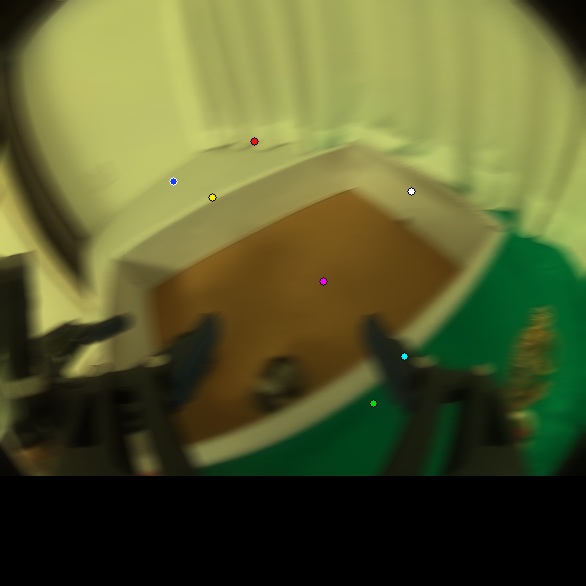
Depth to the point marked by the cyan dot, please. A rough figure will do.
0.07 m.
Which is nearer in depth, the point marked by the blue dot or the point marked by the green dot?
The point marked by the green dot.
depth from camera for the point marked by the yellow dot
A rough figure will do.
0.31 m.
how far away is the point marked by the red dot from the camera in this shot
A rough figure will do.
0.78 m.
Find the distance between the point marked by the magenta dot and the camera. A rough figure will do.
0.30 m.
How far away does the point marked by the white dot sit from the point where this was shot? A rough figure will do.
0.30 m.
